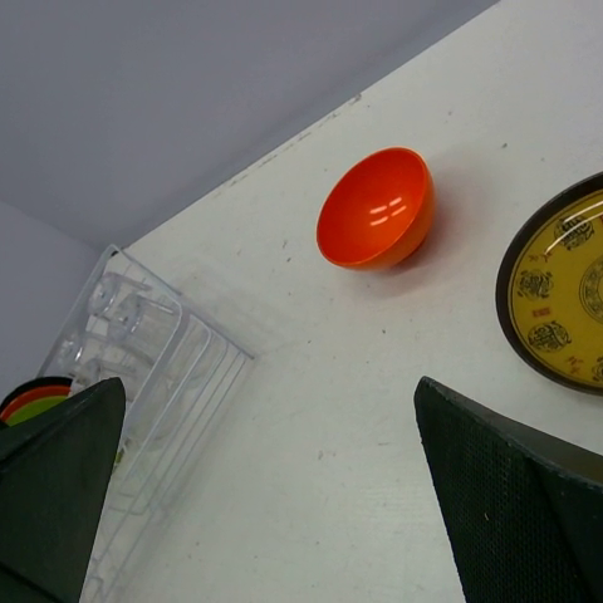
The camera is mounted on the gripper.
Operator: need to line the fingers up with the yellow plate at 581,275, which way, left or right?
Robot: Right
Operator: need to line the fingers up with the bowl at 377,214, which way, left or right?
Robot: Right
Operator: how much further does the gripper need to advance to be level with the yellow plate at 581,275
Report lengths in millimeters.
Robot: ~135 millimeters
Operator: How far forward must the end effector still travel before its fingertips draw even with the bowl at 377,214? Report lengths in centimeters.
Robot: ~26.8 centimeters
